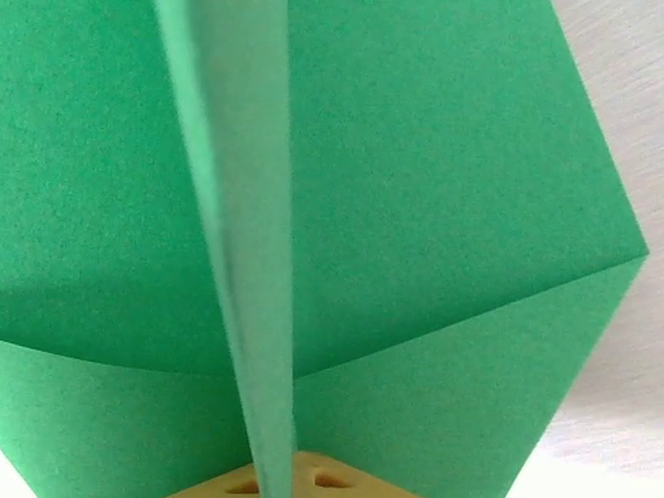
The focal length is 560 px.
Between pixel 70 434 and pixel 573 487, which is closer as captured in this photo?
pixel 70 434

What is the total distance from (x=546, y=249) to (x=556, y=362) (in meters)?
0.018

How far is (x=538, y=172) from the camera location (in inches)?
3.13

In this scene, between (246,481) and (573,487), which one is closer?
(246,481)

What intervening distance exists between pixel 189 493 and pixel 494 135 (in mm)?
65

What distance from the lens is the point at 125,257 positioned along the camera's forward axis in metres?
0.070

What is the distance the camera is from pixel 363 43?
2.92 inches

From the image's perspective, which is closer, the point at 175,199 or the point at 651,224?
the point at 175,199

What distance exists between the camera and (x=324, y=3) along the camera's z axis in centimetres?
7.3

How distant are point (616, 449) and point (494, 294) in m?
0.045

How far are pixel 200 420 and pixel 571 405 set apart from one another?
2.56 inches

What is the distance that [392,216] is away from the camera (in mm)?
77

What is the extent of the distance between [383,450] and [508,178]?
0.138 feet

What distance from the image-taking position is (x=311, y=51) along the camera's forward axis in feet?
0.240

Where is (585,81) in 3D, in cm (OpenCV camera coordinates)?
(3.8, -2.5, 8.9)

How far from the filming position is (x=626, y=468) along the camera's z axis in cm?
10.0

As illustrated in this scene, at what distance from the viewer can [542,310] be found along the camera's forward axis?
3.15 inches

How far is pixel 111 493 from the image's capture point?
2.94 inches

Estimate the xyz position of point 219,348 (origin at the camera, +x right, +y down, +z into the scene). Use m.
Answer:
(-0.015, 0.013, 0.072)

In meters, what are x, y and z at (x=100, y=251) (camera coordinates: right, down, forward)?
(-0.029, 0.000, 0.069)

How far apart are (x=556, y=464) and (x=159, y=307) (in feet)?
0.253
